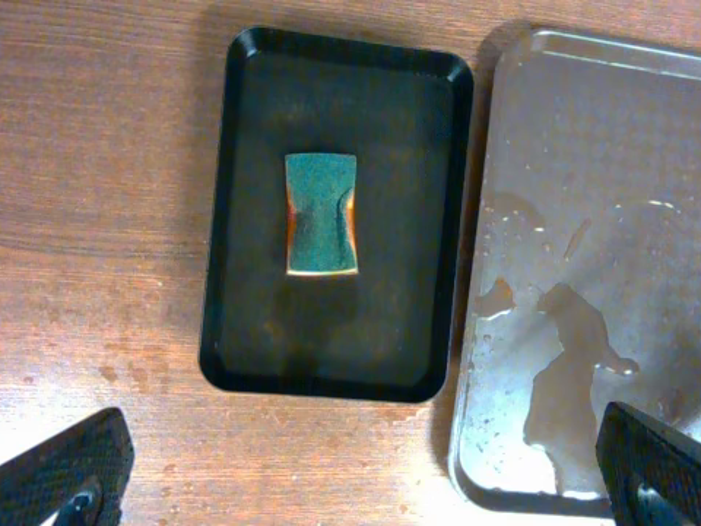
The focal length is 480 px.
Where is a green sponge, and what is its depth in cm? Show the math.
Position in the image: (319, 173)
Edges: (320, 153), (322, 275)
Span in pixels = √((322 − 320)² + (275 − 153)²) = 122 px
Actual span ≈ 9.4 cm
Distance = focal length × actual span ÷ span in pixels = 480 × 9.4 ÷ 122 = 37.0 cm
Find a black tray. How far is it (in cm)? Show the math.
Position in the image: (323, 336)
Edges: (320, 395), (353, 42)
Span in pixels = √((353 − 320)² + (395 − 42)²) = 355 px
Actual span ≈ 28.6 cm
Distance = focal length × actual span ÷ span in pixels = 480 × 28.6 ÷ 355 = 38.7 cm
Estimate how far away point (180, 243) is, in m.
0.38
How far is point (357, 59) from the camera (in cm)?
38.3
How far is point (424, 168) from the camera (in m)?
0.40
